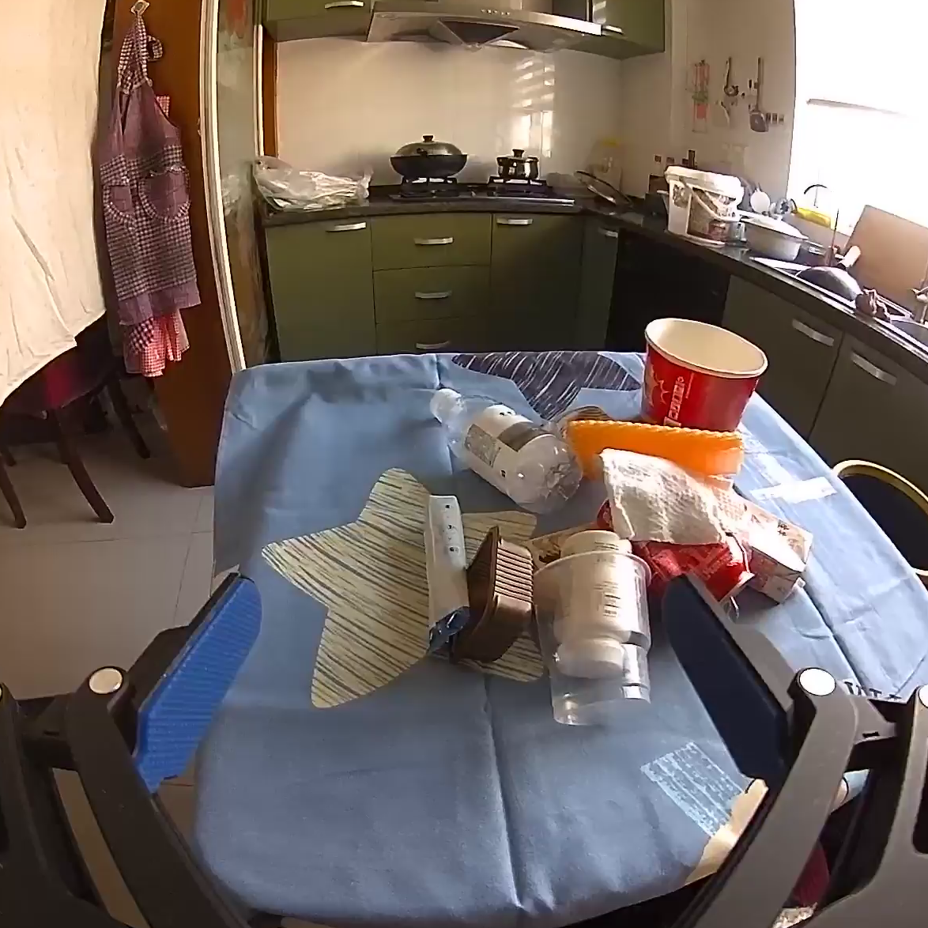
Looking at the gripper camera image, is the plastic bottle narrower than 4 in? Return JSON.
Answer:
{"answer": true}
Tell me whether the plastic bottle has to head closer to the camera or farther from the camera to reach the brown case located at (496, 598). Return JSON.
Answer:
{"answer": "closer"}
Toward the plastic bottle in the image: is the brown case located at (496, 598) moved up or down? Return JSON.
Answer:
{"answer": "up"}
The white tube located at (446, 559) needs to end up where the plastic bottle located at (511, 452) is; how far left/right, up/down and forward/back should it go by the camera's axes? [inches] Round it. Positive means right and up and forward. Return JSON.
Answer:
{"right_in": 2, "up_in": 3, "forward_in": 3}
